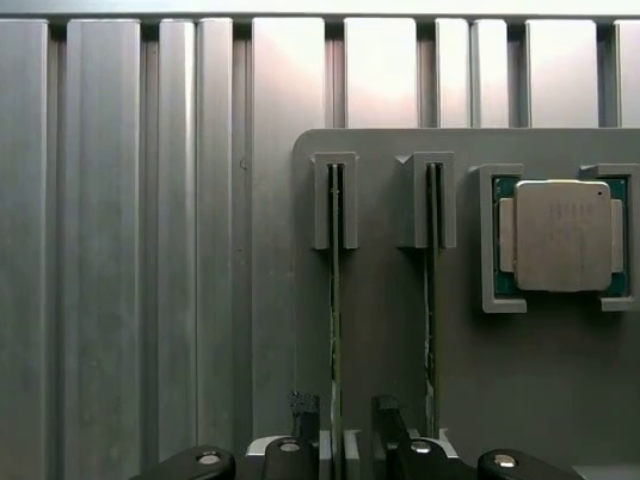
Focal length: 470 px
- What's the length of the vector from the ram @ (334, 285) to point (110, 435)?
- 117 millimetres.
- Estimate the camera's range to point (120, 43).
- 200 millimetres.
- What is the depth value of point (406, 221)?
- 183 millimetres.
